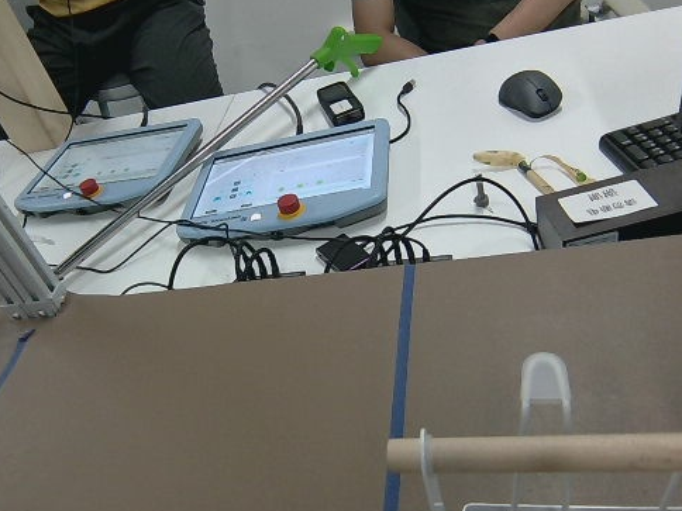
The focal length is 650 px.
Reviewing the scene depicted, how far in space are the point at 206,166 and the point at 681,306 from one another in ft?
2.353

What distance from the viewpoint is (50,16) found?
155.9 centimetres

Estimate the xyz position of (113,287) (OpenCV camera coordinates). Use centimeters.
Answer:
(-31.3, 4.5, 88.3)

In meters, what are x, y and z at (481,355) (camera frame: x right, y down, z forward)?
(0.108, 0.078, 0.507)

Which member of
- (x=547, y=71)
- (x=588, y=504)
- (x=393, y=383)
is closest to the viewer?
(x=588, y=504)

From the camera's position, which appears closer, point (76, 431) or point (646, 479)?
point (646, 479)

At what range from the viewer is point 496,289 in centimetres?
55.7

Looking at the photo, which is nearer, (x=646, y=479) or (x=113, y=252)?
(x=646, y=479)

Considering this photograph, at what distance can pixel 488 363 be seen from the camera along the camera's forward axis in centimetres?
50.0

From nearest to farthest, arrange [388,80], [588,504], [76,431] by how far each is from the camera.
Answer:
[588,504] < [76,431] < [388,80]

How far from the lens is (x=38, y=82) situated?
50.37 inches

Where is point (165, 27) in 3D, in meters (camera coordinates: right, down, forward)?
(-0.401, -0.521, 1.494)

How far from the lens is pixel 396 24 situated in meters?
1.556

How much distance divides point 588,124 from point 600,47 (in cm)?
22.7

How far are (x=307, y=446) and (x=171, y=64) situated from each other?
119.5 centimetres

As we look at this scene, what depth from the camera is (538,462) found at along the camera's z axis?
0.244 metres

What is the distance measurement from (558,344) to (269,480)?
0.783 ft

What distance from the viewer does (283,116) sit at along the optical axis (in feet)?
3.766

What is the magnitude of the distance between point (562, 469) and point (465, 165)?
2.266ft

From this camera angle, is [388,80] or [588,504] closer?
[588,504]

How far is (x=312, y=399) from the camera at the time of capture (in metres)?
0.513

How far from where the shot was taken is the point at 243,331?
1.947 ft

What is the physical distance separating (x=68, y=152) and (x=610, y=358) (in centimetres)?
104.7
